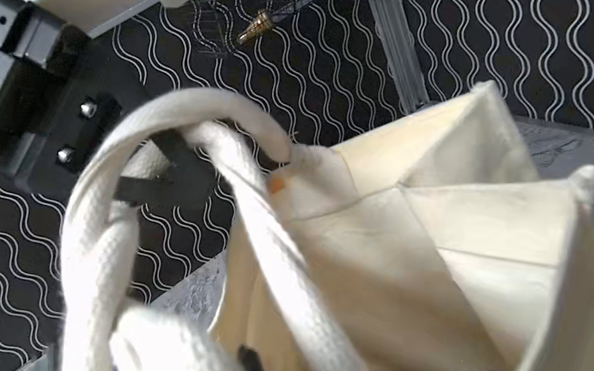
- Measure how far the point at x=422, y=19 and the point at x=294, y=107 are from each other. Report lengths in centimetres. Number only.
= 27.0
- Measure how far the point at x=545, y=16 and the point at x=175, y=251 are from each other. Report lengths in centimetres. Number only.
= 64.0
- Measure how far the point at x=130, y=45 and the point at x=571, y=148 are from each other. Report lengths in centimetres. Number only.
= 61.0
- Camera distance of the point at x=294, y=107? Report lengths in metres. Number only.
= 0.785
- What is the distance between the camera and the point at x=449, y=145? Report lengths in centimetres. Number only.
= 24.0
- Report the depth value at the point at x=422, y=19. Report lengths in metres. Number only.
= 0.791
